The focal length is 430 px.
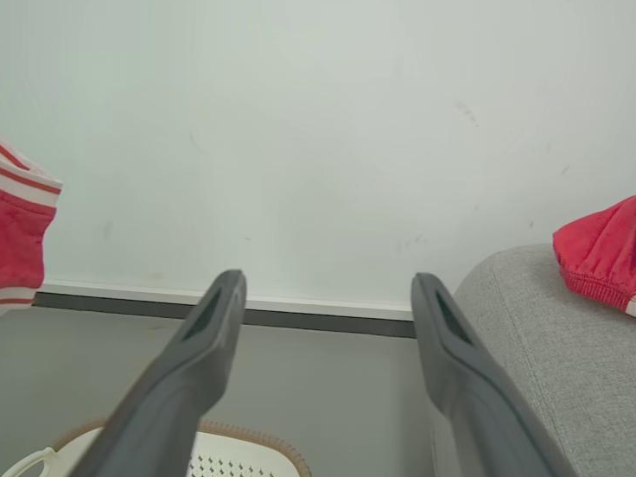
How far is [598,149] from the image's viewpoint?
61.6 centimetres

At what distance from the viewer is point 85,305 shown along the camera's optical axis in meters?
0.91

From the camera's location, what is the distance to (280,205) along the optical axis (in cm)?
74.1

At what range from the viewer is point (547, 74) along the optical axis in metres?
0.58

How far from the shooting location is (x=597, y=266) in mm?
325

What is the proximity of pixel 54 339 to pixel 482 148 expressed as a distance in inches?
34.45

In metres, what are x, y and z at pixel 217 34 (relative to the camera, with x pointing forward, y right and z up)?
(0.634, -0.149, 0.298)

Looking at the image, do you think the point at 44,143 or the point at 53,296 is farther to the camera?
the point at 53,296

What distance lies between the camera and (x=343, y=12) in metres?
0.59

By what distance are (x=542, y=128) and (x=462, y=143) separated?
0.378 feet

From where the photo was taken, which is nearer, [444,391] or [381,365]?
[444,391]

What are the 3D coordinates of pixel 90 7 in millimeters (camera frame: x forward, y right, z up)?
(644, -341, 345)

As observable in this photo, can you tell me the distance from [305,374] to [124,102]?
21.71 inches

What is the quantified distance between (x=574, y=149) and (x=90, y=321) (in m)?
0.96

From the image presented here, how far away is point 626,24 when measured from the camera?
540mm

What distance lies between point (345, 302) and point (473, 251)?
25.5 cm

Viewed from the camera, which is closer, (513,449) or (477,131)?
(513,449)

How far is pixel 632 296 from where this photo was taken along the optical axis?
0.30m

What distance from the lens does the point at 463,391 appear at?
0.238ft

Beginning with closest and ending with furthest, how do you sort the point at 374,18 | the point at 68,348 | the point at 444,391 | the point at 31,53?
the point at 444,391 → the point at 374,18 → the point at 31,53 → the point at 68,348

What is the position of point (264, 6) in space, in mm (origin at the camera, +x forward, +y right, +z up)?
(606, -76, 326)

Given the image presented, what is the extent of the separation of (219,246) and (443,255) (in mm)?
411

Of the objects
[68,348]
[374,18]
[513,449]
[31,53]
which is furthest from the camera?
[68,348]
